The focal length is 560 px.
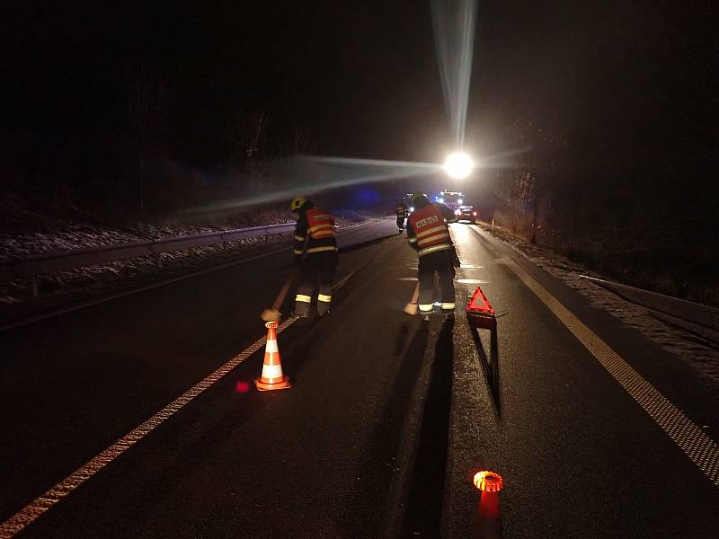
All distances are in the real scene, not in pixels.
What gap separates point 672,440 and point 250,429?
10.5 ft

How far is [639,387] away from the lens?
543 centimetres

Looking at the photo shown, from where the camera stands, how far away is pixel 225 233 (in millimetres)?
18594

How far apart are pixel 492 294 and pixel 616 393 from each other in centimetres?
577

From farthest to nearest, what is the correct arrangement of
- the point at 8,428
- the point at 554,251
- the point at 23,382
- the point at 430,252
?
1. the point at 554,251
2. the point at 430,252
3. the point at 23,382
4. the point at 8,428

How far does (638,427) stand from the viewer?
446 cm

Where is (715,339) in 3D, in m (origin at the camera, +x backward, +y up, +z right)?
(-7.28, -0.90, 4.63)

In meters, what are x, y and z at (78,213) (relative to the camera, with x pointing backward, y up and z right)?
(-19.41, 1.95, -9.73)

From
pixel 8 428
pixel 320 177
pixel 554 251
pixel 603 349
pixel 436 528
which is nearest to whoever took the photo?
pixel 436 528

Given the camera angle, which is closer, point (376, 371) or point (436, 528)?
point (436, 528)

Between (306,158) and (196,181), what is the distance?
17885mm

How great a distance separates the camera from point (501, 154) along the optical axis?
142 feet

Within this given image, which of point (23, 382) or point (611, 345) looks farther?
point (611, 345)

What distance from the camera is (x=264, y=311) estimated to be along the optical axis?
895 centimetres

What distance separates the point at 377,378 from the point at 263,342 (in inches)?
75.8

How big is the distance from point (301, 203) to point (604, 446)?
5.28 metres

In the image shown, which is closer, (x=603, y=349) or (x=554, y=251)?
(x=603, y=349)

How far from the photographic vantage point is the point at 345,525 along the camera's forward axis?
10.0ft

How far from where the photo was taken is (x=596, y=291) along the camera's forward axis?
38.4 ft

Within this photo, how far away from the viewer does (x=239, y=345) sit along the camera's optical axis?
268 inches

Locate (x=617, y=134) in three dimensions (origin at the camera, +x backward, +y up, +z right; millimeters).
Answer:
(-32438, 7833, 14963)

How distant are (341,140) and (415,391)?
59.8 m

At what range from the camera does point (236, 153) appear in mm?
32188
